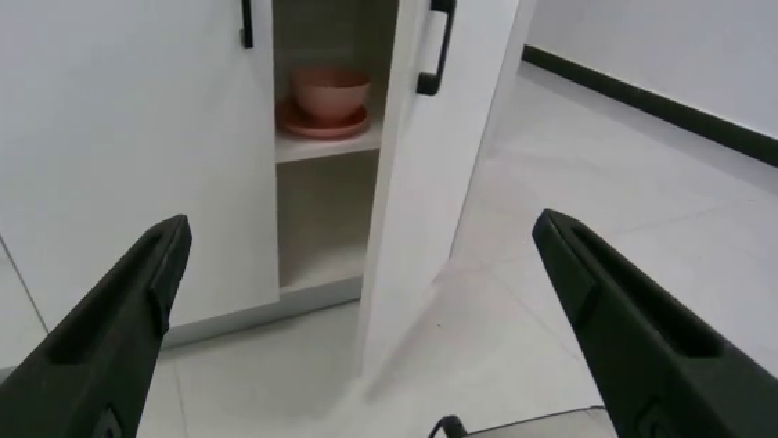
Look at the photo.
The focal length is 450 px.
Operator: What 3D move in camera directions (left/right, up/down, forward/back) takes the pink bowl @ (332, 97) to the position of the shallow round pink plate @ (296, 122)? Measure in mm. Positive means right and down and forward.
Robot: -61, 37, 17
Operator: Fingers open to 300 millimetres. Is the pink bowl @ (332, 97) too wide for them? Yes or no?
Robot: no
